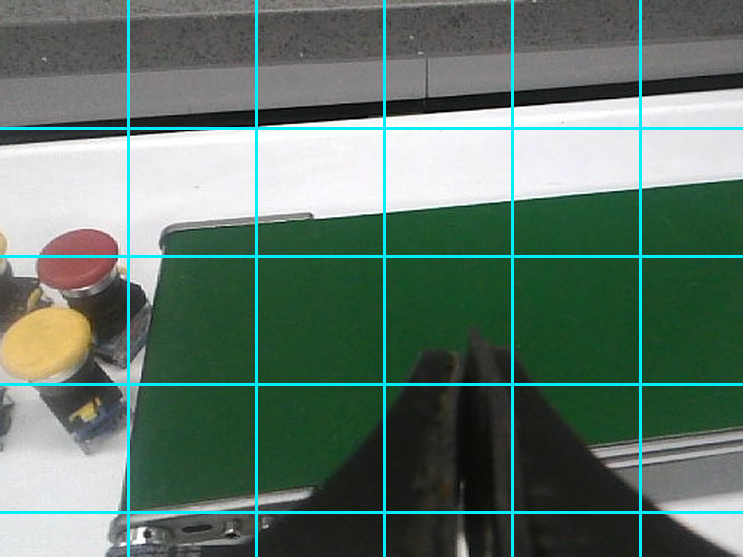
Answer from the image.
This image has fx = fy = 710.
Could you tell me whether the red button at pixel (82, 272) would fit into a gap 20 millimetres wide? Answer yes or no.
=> no
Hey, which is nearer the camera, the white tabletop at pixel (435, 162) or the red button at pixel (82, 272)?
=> That would be the red button.
